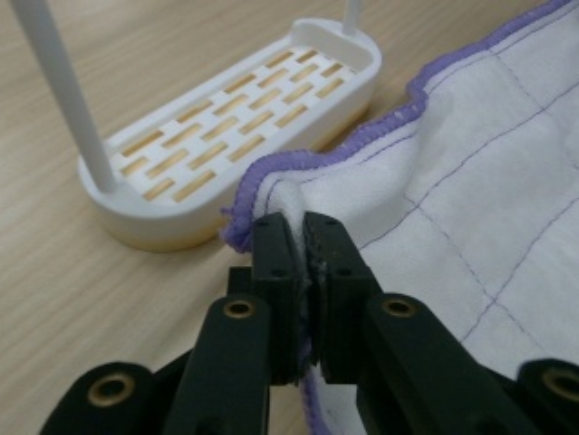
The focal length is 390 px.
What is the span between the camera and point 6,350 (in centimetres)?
13.1

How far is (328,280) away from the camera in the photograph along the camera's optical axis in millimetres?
79

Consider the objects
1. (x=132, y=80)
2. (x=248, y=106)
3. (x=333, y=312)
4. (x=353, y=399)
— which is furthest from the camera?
(x=132, y=80)

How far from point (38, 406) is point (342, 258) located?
115mm

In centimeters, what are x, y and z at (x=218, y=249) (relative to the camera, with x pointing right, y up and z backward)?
(-3.0, -1.3, -16.3)

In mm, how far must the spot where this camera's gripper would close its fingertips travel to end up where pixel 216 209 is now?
52

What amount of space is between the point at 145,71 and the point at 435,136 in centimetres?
16.5

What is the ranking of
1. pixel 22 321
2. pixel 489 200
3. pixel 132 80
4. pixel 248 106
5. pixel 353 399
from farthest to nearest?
pixel 132 80 > pixel 248 106 > pixel 489 200 > pixel 22 321 > pixel 353 399

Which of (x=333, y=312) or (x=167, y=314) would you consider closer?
(x=333, y=312)

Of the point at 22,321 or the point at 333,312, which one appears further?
the point at 22,321

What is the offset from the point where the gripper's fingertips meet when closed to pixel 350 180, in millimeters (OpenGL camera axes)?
(22, 22, -44)

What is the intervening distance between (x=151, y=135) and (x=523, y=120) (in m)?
0.176

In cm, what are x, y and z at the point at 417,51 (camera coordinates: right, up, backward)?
(8.2, 10.7, -26.0)

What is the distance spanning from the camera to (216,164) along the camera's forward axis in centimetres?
17.4

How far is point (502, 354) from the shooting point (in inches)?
5.06

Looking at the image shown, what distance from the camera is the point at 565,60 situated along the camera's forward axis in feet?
0.667

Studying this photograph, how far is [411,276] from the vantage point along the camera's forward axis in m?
0.142

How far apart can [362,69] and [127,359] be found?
181 millimetres

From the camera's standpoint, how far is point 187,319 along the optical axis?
5.69 inches

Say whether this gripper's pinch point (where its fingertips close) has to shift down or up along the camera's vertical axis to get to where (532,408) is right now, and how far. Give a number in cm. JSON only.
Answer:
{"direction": "down", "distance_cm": 1.9}

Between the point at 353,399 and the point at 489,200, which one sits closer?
the point at 353,399

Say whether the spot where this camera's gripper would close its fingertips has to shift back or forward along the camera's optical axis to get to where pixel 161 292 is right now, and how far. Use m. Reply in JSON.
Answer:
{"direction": "forward", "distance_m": 0.036}

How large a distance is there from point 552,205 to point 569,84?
0.066 meters

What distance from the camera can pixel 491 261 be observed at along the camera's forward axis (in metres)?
0.158

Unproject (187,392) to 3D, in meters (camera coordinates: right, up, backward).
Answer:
(-0.014, -0.023, -0.051)

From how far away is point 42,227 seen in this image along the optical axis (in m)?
0.161

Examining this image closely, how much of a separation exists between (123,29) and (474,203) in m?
0.235
